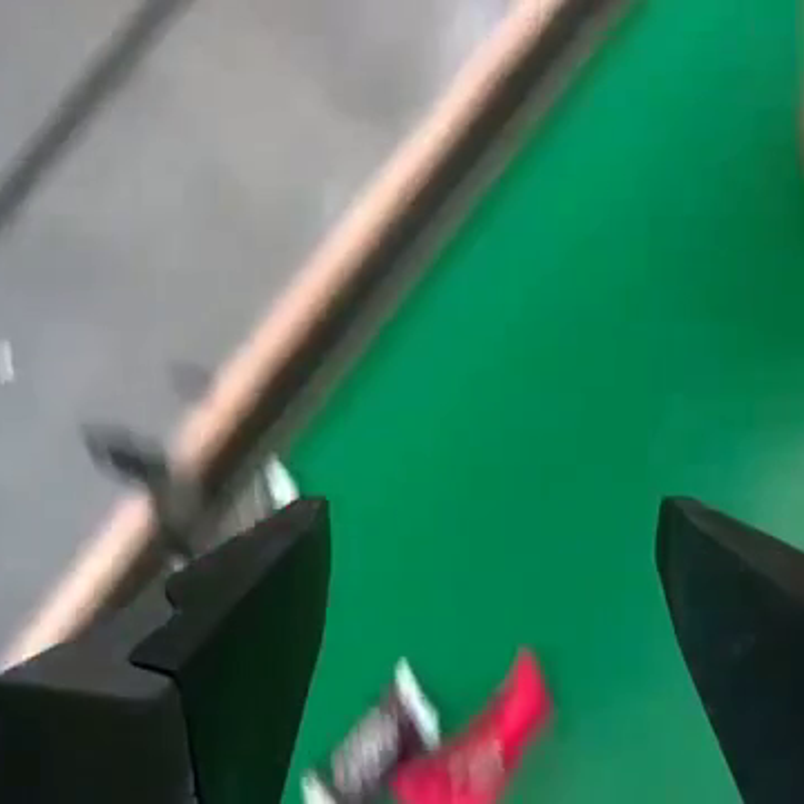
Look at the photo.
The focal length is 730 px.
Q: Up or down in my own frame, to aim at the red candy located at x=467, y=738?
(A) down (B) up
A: A
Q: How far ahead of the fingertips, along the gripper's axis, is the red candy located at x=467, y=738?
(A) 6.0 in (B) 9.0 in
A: A
